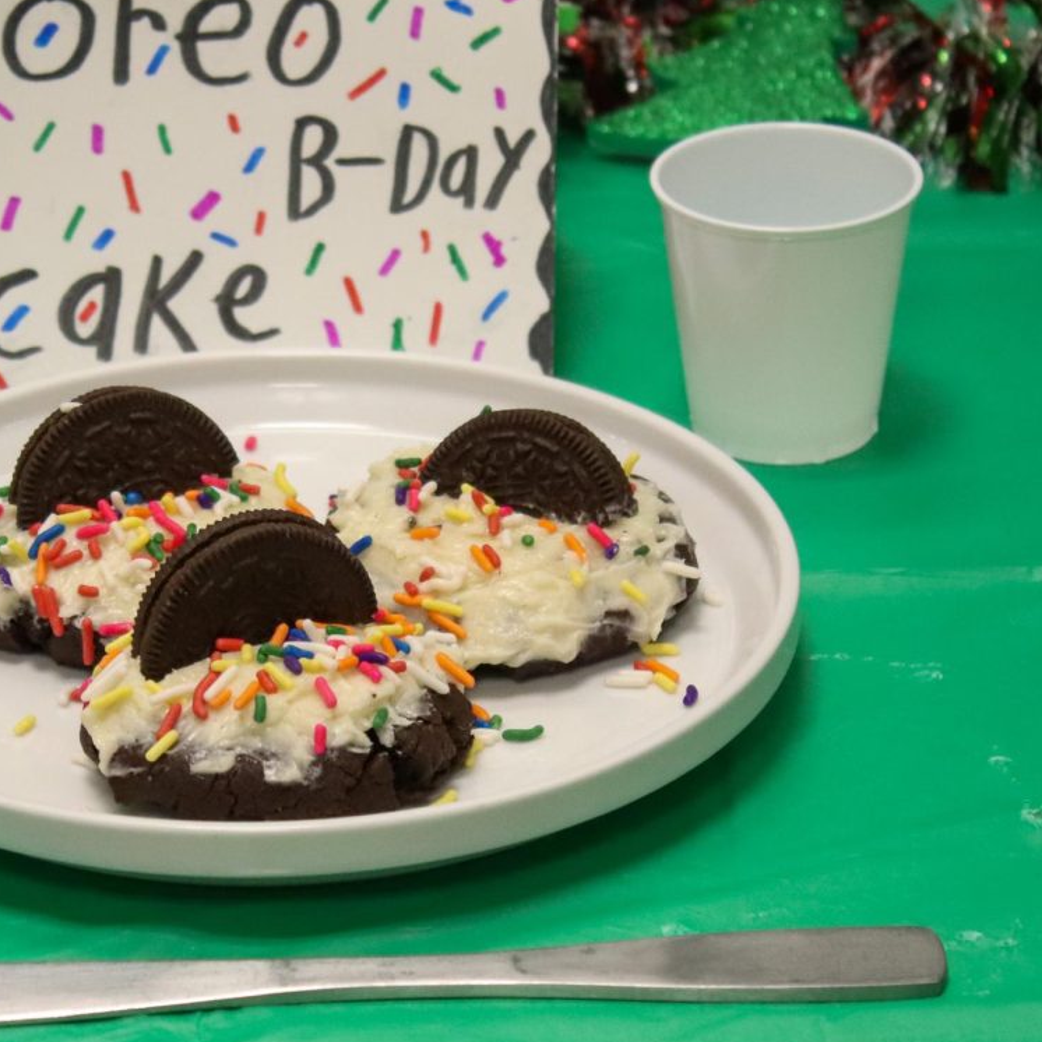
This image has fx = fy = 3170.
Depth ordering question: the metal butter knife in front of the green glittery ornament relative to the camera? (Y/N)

Y

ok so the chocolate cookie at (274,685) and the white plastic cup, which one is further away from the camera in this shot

The white plastic cup

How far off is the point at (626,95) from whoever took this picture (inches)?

34.8 inches

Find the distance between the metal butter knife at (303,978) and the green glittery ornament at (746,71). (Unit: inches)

15.8 inches

